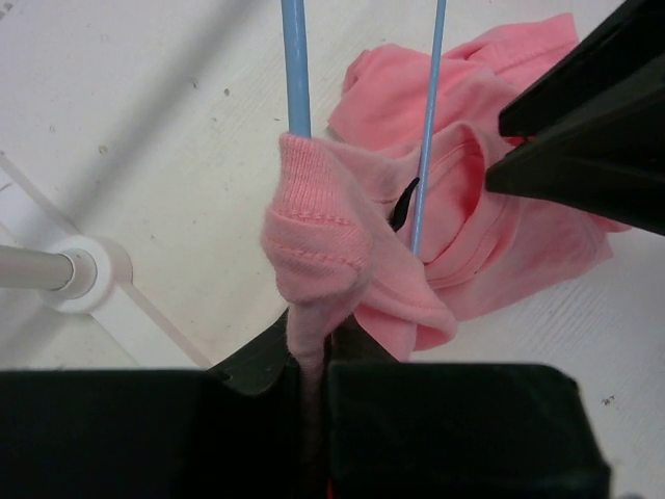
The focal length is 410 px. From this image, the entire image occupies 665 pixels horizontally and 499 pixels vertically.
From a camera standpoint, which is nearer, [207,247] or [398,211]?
[398,211]

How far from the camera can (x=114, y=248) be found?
0.987 feet

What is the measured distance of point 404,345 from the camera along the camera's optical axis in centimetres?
15.0

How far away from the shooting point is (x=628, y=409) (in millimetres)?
289

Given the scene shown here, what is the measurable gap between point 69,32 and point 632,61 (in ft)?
1.284

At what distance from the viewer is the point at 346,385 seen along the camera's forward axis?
0.115 feet

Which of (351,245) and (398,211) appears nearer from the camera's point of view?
(351,245)

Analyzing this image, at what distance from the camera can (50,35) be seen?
0.330 m

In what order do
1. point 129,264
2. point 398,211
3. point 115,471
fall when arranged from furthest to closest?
1. point 129,264
2. point 398,211
3. point 115,471

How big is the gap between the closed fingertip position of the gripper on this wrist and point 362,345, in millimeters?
59

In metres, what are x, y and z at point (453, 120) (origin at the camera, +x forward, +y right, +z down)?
(0.253, 0.074, -0.085)

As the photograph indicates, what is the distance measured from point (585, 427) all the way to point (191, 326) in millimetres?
304

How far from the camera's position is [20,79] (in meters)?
0.327

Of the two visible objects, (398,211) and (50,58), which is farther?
(50,58)

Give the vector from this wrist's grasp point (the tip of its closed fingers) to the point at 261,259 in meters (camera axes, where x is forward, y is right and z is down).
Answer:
(0.159, -0.050, -0.013)

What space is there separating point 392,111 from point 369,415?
282 millimetres

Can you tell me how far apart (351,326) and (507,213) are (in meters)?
0.134

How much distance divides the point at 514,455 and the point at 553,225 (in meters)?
0.241

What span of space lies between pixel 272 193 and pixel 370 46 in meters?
0.142

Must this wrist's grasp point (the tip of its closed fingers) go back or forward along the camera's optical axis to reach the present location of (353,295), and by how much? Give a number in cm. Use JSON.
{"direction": "back", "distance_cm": 5.3}

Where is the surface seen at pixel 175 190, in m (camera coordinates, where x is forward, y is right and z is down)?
(0.315, -0.125, -0.050)

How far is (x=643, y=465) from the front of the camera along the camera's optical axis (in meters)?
0.285

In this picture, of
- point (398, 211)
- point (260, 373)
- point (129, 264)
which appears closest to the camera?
point (260, 373)

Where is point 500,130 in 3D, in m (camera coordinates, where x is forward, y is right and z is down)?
(0.196, 0.080, -0.060)

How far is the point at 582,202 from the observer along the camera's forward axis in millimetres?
159

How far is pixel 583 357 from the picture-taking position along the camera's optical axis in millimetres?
294

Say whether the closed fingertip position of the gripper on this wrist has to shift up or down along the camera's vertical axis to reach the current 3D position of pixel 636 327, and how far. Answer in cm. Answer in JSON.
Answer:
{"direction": "down", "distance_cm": 3.7}
